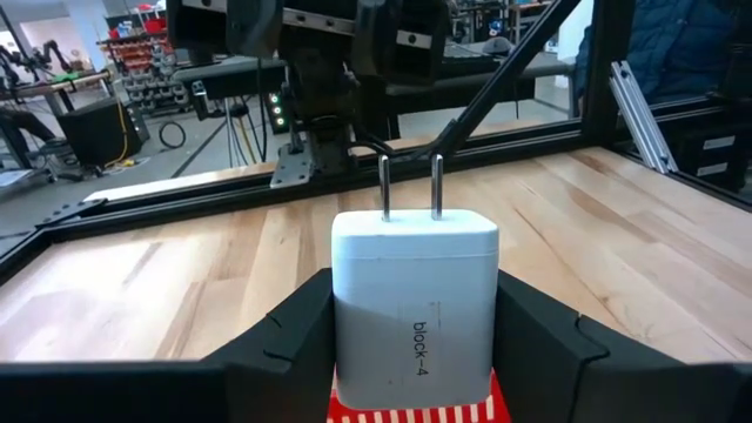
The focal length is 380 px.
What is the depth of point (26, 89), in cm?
344.6
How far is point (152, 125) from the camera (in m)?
4.629
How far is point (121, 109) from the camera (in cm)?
364.2
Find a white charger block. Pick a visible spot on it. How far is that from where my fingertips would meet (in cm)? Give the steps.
Where the fingertips would meet: at (414, 281), depth ~ 11.0 cm
White charger block: at (414, 262), depth ~ 8.0 cm
Ahead = object depth - fingertip depth = 8.0 - 11.0 = -3.0 cm
Right of the fingertips ~ -0.3 cm
Down from the fingertips ~ -0.9 cm
Straight-line distance = sqrt(ahead**2 + right**2 + down**2) = sqrt((-3.0)**2 + (-0.3)**2 + (-0.9)**2) = 3.1 cm
